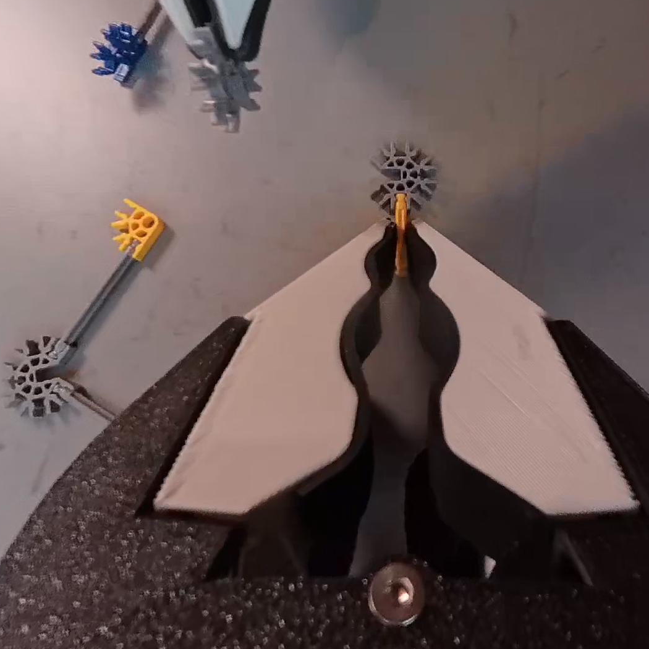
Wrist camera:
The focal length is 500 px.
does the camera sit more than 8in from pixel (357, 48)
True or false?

false

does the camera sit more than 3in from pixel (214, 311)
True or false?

true

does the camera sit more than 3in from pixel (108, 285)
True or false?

true

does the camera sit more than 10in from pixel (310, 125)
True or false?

false

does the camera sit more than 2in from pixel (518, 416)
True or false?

true

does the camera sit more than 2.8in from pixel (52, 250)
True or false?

true

